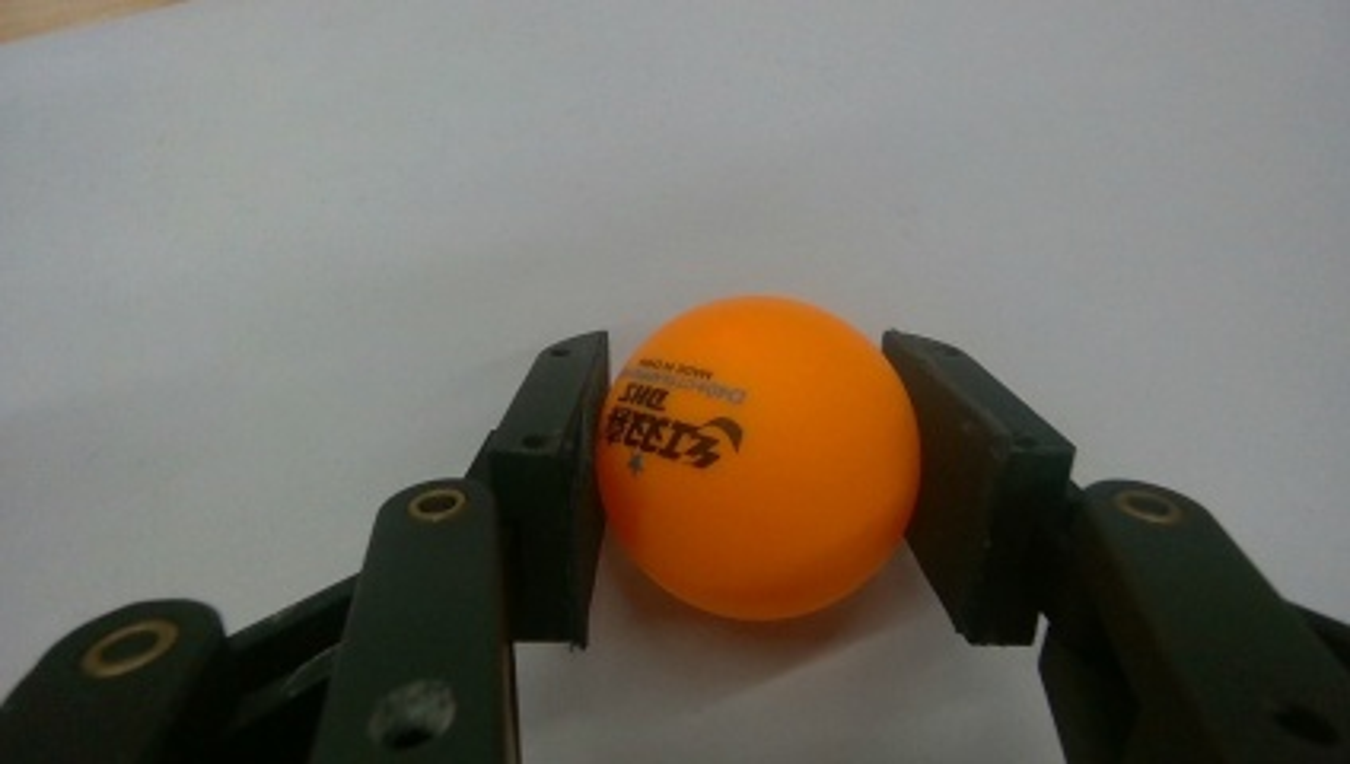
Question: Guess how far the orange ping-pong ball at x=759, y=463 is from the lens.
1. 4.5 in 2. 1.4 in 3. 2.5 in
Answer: 3

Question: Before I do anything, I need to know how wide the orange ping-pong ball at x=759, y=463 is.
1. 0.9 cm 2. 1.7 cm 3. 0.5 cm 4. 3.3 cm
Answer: 4

